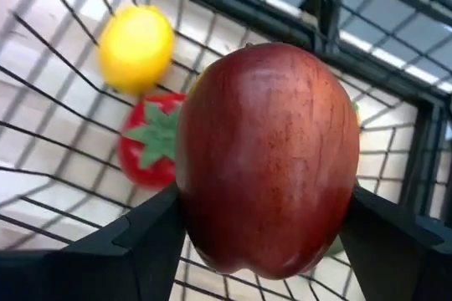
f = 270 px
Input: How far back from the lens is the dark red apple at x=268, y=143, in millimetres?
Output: 71
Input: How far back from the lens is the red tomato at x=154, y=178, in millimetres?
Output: 170
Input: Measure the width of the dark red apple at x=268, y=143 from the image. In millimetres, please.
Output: 56
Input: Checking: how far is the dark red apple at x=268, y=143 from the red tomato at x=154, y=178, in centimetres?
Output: 11.8
